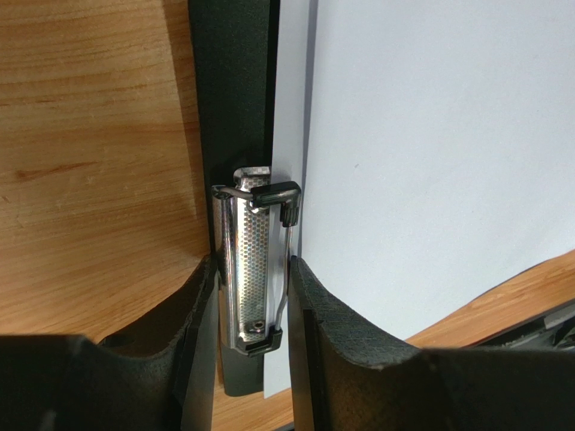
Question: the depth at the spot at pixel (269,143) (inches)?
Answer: 5.0 in.

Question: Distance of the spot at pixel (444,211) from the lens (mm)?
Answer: 208 mm.

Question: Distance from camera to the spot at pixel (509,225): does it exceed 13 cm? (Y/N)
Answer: Y.

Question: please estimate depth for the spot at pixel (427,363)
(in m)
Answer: 0.035 m.

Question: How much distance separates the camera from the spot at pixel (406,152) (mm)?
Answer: 166 mm.

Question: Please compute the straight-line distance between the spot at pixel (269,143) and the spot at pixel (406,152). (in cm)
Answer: 6.8 cm.

